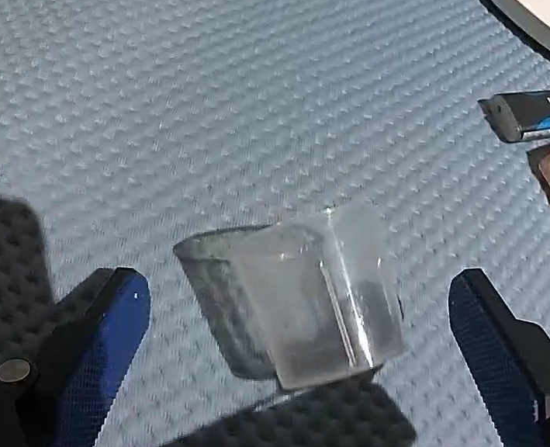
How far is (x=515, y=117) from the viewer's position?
17.1cm

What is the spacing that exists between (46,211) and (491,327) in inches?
4.68

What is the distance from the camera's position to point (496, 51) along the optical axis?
0.201m

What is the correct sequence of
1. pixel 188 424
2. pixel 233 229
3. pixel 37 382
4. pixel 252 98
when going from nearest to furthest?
pixel 37 382
pixel 188 424
pixel 233 229
pixel 252 98

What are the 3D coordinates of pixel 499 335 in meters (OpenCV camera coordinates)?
(0.044, 0.024, 0.087)

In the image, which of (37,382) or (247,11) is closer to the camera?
(37,382)

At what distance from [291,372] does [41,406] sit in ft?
0.228

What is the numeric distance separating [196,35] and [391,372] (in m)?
0.134

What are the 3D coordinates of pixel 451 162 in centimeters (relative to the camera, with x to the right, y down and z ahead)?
(6.5, -2.1, 16.6)

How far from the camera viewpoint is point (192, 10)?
6.69 inches

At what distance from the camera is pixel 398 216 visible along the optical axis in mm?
152

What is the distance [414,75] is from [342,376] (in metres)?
0.121

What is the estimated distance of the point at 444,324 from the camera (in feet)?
0.456

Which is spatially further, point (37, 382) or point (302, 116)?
point (302, 116)

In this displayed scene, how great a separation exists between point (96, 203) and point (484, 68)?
17.1 cm

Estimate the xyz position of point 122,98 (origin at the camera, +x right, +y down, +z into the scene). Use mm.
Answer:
(-51, -40, 148)

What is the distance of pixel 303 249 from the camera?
0.140 m

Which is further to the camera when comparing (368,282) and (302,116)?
(302,116)

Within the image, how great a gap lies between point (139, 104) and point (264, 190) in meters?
0.050

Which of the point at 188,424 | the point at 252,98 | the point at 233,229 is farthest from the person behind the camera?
the point at 252,98

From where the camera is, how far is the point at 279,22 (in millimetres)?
177

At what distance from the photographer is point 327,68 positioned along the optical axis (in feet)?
0.564

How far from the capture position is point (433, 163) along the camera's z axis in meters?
0.164
